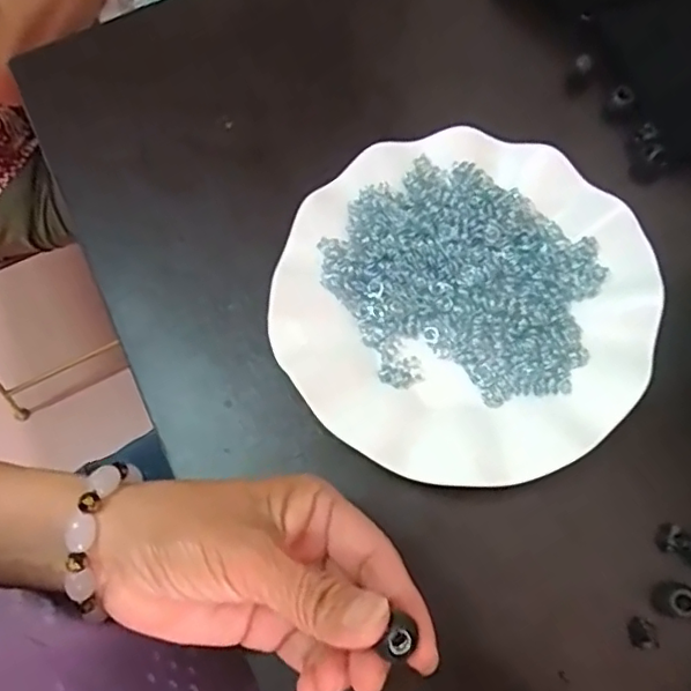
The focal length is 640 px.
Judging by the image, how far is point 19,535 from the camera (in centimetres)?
25.5

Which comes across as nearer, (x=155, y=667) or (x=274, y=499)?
(x=274, y=499)

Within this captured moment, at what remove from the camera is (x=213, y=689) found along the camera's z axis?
0.314 meters

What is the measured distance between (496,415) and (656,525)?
91 millimetres

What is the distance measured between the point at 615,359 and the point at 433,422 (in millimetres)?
93

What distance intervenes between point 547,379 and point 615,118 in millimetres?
171

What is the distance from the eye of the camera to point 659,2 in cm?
35.9

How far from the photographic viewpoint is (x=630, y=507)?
30.7 cm

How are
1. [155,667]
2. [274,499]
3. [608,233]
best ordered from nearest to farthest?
1. [274,499]
2. [155,667]
3. [608,233]

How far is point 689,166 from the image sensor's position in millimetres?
352

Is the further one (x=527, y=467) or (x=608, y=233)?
(x=608, y=233)

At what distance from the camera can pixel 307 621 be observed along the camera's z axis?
0.719 feet

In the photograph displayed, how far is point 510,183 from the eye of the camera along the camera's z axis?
0.344 metres

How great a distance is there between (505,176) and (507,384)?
0.113 metres

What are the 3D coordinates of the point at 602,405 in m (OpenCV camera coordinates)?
(0.122, 0.028, 0.303)

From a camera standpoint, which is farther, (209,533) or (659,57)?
(659,57)

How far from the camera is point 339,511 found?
10.06 inches

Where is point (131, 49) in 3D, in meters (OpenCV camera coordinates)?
(-0.133, -0.184, 0.403)

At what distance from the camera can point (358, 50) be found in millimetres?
414

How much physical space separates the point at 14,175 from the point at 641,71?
0.646 meters

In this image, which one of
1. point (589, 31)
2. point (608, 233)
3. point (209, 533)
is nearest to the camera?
point (209, 533)

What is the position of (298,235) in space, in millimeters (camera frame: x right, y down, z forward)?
(-24, -57, 336)

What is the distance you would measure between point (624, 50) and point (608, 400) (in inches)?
8.37
